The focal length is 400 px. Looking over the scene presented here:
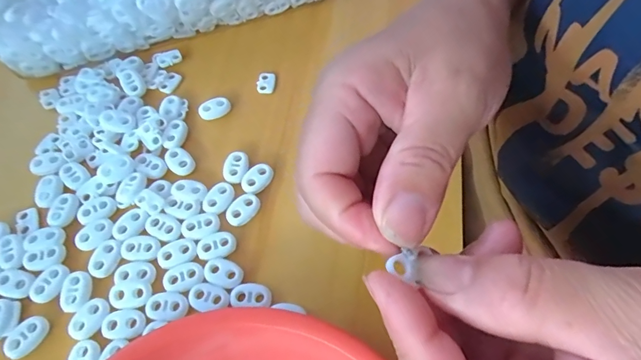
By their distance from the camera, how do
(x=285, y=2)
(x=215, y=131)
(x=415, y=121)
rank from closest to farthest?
(x=415, y=121)
(x=215, y=131)
(x=285, y=2)

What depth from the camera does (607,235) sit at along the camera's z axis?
0.192m

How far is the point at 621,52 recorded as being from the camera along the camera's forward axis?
0.160 m

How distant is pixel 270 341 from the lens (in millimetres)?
196

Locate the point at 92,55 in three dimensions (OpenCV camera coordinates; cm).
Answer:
(-17.1, -9.4, 30.1)

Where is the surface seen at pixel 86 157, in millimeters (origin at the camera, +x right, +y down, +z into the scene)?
(-157, -15, 268)

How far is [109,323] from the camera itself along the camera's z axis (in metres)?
0.214

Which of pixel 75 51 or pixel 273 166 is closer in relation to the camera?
pixel 273 166

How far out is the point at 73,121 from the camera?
0.915ft

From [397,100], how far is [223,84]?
190mm

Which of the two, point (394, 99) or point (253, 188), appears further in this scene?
point (253, 188)

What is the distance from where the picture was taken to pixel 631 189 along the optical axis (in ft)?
0.572

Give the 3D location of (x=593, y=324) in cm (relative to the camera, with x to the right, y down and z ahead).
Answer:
(6.9, 3.6, 10.1)

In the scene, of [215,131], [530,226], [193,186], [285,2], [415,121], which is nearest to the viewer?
[415,121]

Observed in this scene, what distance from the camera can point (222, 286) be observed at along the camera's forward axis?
0.730 feet

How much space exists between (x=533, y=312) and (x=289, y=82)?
23.5 cm

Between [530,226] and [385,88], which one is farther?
[530,226]

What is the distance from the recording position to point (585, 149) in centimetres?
19.0

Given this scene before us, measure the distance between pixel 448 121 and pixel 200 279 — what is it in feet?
0.532

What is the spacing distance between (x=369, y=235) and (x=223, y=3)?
24.2cm

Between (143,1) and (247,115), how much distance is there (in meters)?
0.108

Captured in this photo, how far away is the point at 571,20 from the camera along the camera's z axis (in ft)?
0.573

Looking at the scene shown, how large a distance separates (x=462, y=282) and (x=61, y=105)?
0.968 ft
